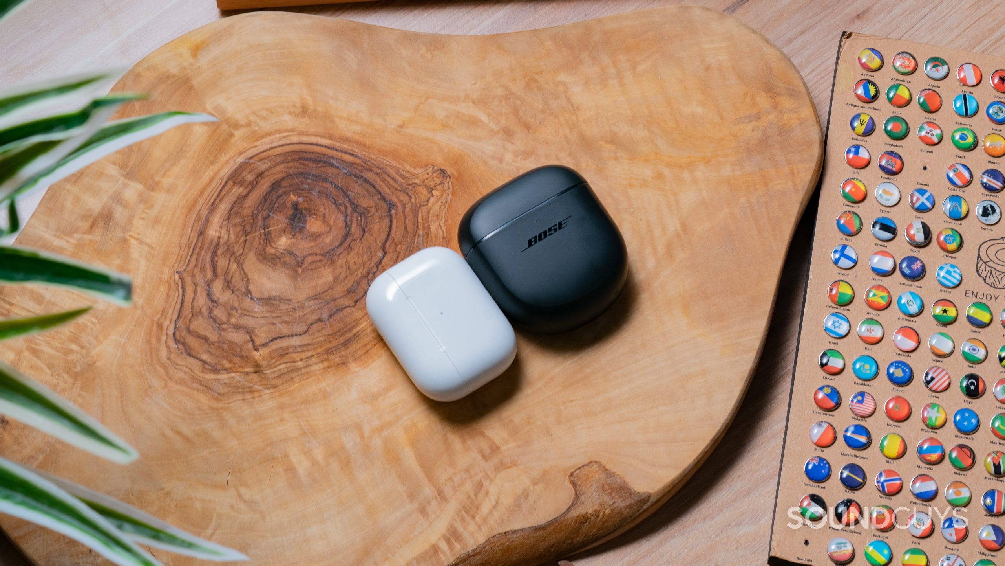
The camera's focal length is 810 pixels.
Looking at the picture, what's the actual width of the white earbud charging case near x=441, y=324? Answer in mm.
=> Roughly 60 mm.
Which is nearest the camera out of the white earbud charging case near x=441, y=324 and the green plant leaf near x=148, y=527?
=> The green plant leaf is closer to the camera.
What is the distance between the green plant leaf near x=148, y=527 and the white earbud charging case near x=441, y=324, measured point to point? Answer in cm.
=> ~13.2 cm
